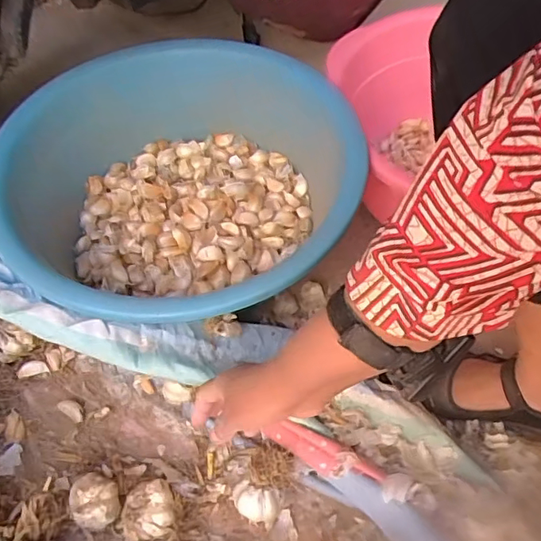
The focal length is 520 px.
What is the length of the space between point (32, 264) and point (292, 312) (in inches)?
12.59

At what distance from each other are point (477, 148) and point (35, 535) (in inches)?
19.72

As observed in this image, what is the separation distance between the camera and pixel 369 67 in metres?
0.78

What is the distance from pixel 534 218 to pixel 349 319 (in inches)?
5.07

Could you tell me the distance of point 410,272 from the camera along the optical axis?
316 millimetres

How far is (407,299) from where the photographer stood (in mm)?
325

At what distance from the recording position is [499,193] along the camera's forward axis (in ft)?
0.92

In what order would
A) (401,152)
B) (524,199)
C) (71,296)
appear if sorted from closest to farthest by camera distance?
(524,199) → (71,296) → (401,152)

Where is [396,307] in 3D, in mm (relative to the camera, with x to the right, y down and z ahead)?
(81, 24, 331)

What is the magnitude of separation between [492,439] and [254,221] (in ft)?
1.27

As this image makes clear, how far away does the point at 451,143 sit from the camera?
30.0 cm

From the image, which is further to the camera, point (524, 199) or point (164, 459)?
point (164, 459)

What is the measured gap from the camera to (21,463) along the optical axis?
554 mm

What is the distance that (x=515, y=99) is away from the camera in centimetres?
26.7

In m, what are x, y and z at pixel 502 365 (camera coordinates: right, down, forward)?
(0.247, 0.102, 0.548)

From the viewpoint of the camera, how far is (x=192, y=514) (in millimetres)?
534

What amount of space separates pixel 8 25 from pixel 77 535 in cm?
63.2

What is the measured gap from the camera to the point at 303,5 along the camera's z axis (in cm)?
78.6

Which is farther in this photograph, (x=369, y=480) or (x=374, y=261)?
(x=369, y=480)

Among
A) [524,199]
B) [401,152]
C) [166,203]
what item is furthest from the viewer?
[401,152]

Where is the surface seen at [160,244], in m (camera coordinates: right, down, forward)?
(-0.139, -0.033, 0.653)

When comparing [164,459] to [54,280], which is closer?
[54,280]

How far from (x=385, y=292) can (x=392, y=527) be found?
278mm
